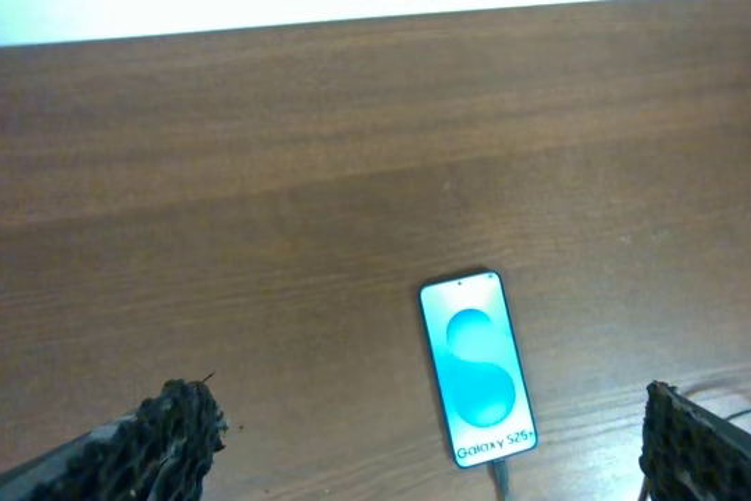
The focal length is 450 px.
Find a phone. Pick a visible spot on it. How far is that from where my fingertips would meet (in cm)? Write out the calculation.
Where the fingertips would meet: at (434, 411), depth ~ 9.5 cm
Phone: at (488, 416), depth ~ 38.6 cm
Ahead = object depth - fingertip depth = 38.6 - 9.5 = 29.1 cm
Right of the fingertips ~ 4.4 cm
Down from the fingertips ~ 10.7 cm
Straight-line distance = sqrt(ahead**2 + right**2 + down**2) = sqrt(29.1**2 + 4.4**2 + 10.7**2) = 31.3 cm
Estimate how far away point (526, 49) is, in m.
0.444
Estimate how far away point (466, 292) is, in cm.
39.5
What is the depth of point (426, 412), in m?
0.386
